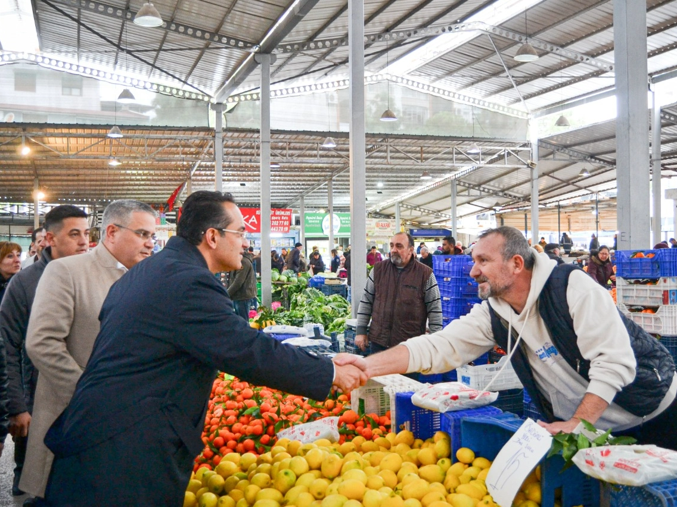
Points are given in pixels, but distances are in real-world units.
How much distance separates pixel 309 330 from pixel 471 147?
15.3 m

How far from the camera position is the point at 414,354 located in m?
2.59

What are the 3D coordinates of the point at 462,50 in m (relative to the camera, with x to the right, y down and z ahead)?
(3.34, -5.49, 16.02)

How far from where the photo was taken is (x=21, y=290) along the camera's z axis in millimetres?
3344

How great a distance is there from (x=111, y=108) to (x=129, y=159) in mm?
3468

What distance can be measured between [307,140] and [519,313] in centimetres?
1794

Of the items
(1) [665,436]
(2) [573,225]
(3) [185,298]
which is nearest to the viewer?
(3) [185,298]

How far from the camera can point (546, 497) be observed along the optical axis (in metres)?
1.91

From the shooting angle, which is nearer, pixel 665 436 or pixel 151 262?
pixel 151 262

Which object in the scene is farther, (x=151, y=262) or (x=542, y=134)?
(x=542, y=134)

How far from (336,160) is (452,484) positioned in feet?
65.9

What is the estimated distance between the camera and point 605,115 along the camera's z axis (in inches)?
724

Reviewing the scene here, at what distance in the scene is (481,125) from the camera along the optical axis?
66.0ft

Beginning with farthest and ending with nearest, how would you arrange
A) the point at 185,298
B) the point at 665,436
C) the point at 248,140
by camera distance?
the point at 248,140 → the point at 665,436 → the point at 185,298

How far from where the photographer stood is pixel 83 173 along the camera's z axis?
73.4ft

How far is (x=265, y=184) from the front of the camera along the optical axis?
470 inches

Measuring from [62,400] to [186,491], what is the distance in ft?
2.47

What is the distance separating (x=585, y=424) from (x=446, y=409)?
2.06 feet

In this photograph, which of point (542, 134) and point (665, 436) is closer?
point (665, 436)

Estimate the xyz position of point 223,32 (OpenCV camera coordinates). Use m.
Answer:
(-2.27, -4.39, 11.76)

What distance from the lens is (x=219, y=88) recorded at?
15.8 meters

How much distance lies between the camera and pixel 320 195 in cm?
3466

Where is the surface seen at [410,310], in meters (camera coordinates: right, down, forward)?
(0.63, 0.50, 5.20)
